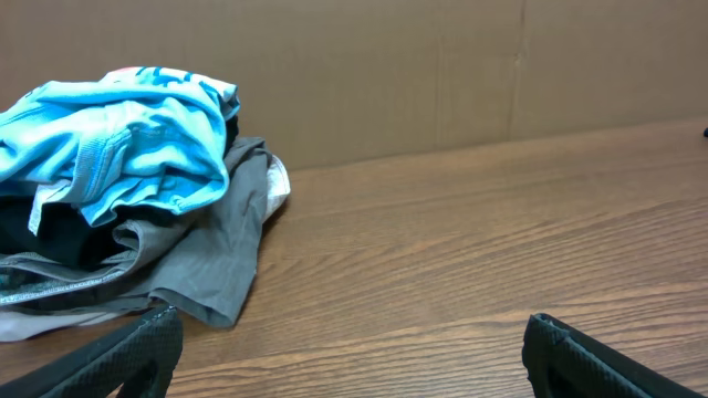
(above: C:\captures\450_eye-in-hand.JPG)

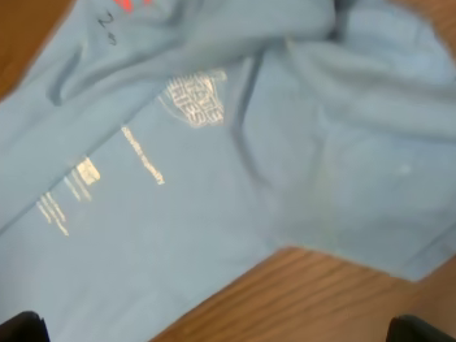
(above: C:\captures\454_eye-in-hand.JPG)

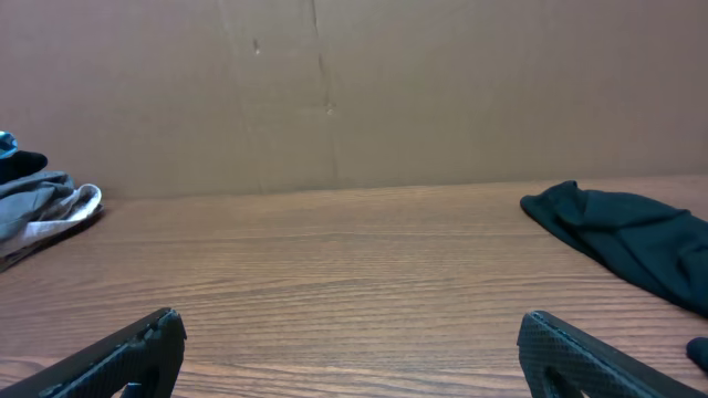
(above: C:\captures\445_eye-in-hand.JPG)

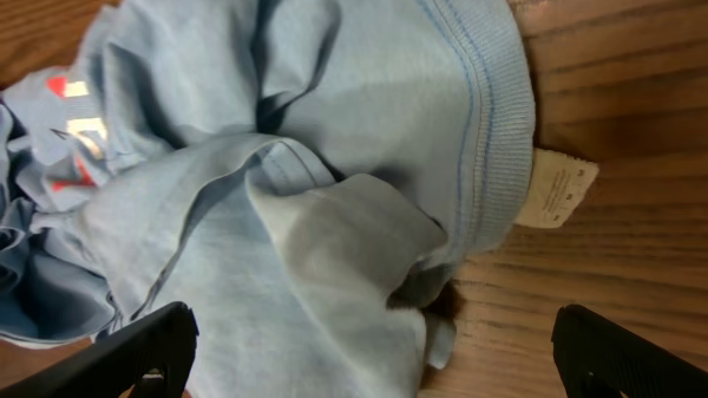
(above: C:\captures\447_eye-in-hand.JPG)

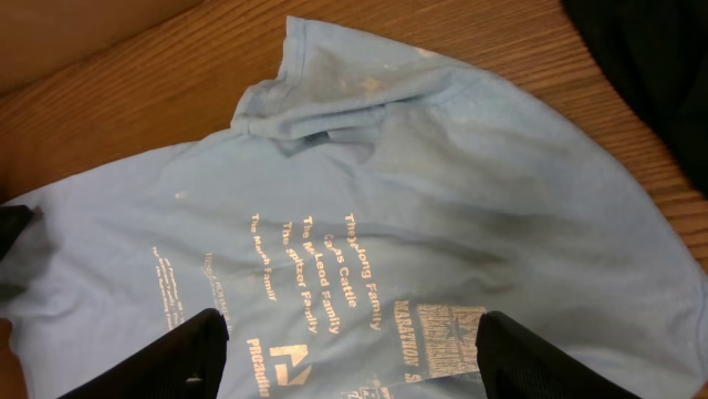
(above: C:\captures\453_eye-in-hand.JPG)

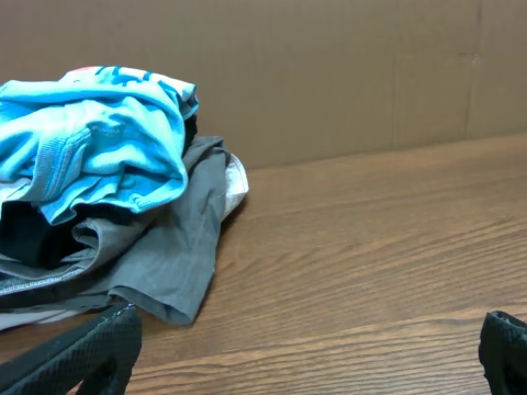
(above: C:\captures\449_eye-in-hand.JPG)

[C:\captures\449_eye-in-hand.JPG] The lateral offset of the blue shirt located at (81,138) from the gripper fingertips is 17.5 centimetres left.
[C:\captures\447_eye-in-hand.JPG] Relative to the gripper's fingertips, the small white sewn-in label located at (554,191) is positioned 6.2 centimetres right, 1.4 centimetres up and 4.7 centimetres forward.
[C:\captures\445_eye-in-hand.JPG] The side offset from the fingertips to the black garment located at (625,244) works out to 28.7 centimetres right.
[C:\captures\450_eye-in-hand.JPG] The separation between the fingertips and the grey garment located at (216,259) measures 26.1 centimetres.
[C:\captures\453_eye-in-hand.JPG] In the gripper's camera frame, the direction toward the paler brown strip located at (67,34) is up.
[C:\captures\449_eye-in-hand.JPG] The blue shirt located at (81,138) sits 26.8 centimetres from the camera.
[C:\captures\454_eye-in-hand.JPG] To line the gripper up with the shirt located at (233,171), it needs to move 1.3 centimetres right.
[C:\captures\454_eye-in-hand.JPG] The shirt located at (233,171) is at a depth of 35.8 centimetres.
